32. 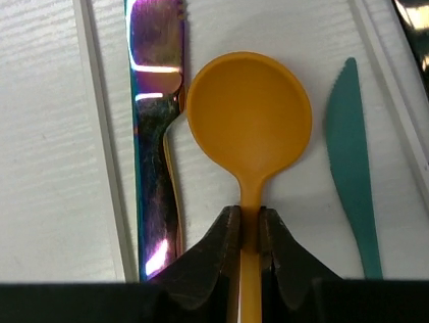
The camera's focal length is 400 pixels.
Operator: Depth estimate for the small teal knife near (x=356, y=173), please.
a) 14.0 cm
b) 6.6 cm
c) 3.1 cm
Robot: a
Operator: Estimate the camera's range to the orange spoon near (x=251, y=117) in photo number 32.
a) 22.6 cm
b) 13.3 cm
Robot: b
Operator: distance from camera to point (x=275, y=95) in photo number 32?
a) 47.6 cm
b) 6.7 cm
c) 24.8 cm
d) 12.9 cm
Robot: d
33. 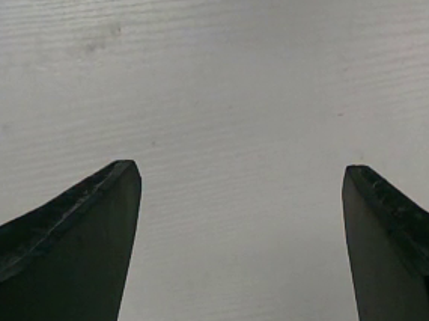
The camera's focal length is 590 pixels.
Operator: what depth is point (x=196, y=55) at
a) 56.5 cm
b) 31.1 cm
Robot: b
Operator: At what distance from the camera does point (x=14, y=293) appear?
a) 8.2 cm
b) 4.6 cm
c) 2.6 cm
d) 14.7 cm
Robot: a
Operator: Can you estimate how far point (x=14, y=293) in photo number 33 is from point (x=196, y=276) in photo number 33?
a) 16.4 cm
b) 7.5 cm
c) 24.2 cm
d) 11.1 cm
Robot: c
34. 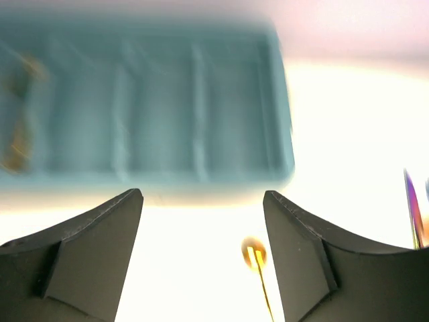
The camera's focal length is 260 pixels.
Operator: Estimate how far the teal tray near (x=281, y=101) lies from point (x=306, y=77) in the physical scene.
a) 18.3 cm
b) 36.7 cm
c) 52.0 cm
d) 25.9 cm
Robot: a
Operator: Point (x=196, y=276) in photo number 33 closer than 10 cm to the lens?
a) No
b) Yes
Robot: a
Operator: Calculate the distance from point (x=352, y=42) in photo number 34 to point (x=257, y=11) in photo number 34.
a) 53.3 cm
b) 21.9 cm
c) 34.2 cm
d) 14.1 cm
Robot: b
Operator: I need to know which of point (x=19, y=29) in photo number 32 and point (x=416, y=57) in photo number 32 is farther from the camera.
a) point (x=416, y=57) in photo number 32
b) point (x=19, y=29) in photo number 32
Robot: b
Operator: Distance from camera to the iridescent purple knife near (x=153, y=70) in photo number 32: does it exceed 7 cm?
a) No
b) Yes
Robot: b
